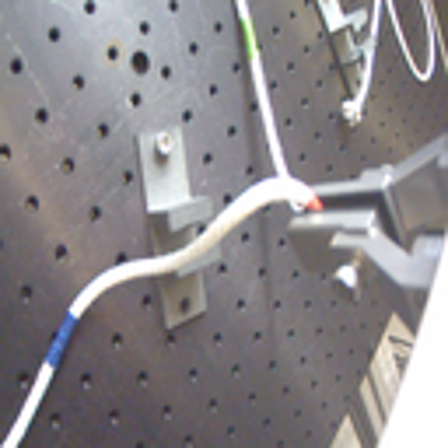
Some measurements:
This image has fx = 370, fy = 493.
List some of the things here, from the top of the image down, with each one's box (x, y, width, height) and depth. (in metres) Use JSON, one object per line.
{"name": "gray metal bracket", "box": [315, 0, 56, 98], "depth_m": 0.296}
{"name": "gray metal bracket", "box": [136, 126, 84, 203], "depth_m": 0.183}

